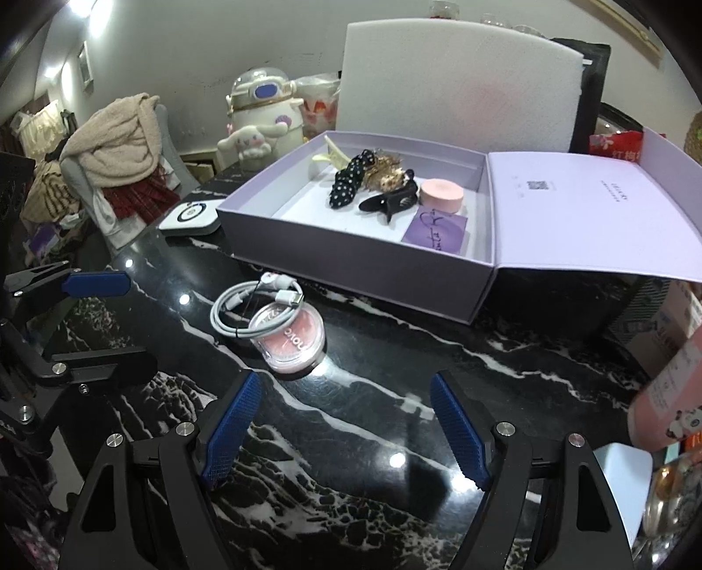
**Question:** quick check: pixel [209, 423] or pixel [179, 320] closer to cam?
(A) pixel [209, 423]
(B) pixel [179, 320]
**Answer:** (A) pixel [209, 423]

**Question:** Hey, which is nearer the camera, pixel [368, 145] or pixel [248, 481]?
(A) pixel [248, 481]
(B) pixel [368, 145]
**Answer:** (A) pixel [248, 481]

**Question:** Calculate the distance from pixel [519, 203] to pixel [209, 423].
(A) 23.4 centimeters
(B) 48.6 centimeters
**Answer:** (A) 23.4 centimeters

